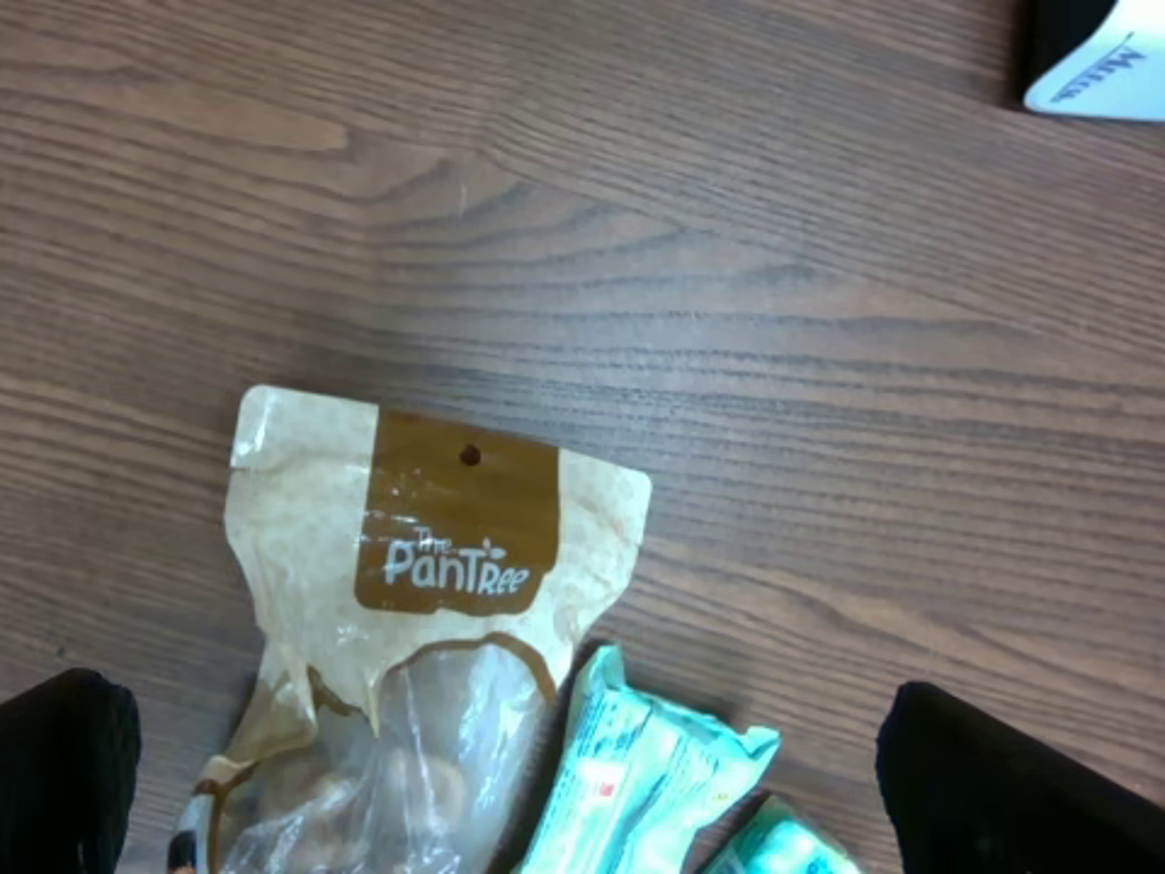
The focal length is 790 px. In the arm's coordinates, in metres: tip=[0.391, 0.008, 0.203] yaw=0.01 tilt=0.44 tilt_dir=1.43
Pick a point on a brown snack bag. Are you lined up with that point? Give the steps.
Brown snack bag: pixel (438, 547)
Where the gripper would land: (460, 535)
Offset right in the picture ≈ -0.007 m
Offset up in the picture ≈ -0.003 m
Picture right, in the arm's axes = (cos(yaw), sin(yaw)) = (cos(0.01), sin(0.01)) = (1.000, 0.010)
Picture up, in the arm's axes = (-sin(yaw), cos(yaw)) = (-0.010, 1.000)
Move = offset right · picture right + offset up · picture up = -0.007 · (1.000, 0.010) + (-0.003) · (-0.010, 1.000) = (-0.007, -0.003) m
New position = tip + move = (0.391, 0.008) + (-0.007, -0.003) = (0.384, 0.005) m
Distance to move = √((-0.007)² + (-0.003)²) = 0.008 m
Lined up (within 0.02 m)? 0.008 < 0.02, so yes
